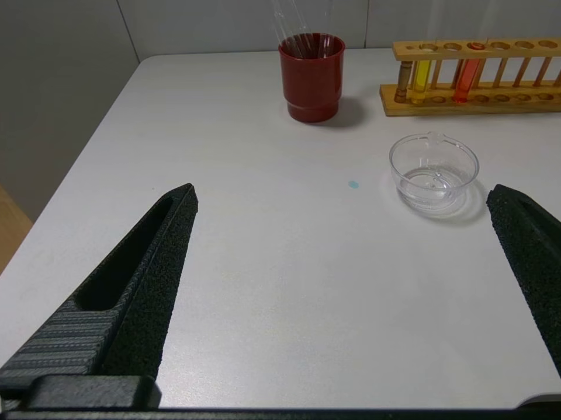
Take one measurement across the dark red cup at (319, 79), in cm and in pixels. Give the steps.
True span ≈ 7.3 cm
Opposite edges: (282, 83), (341, 78)
Span in pixels = √((341 - 282)² + (83 - 78)²) = 59 px
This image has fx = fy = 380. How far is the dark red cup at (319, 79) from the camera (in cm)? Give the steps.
Depth = focal length · true span / span in pixels = 380 · 7.3 / 59 = 47.0 cm
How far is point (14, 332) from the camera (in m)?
0.304
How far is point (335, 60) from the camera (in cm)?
44.3
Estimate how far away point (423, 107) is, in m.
0.500
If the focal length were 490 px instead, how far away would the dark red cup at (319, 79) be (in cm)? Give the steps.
Depth = focal length · true span / span in pixels = 490 · 7.3 / 59 = 60.6 cm
